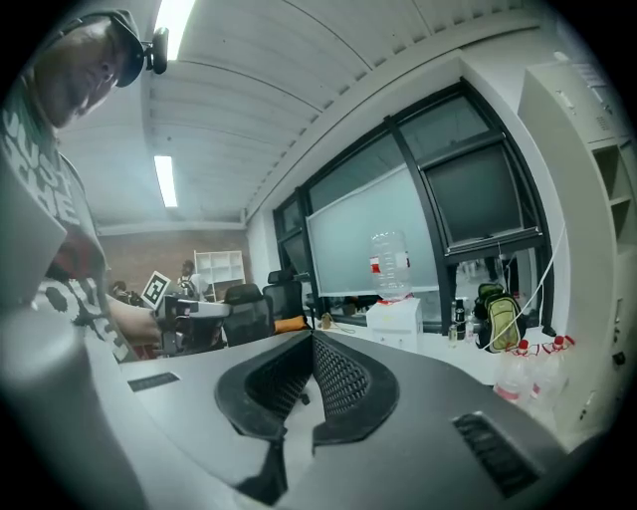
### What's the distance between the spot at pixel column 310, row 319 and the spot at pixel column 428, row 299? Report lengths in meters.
1.75 meters.

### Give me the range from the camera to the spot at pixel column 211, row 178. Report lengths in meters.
1.86 meters.

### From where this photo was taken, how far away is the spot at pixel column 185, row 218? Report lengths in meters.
2.35 meters.

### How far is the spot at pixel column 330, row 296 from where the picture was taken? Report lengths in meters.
2.06 meters.

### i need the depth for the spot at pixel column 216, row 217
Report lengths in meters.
2.76 meters.

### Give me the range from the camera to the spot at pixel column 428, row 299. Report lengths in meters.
1.21 meters.

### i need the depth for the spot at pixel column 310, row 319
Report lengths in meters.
2.34 meters.

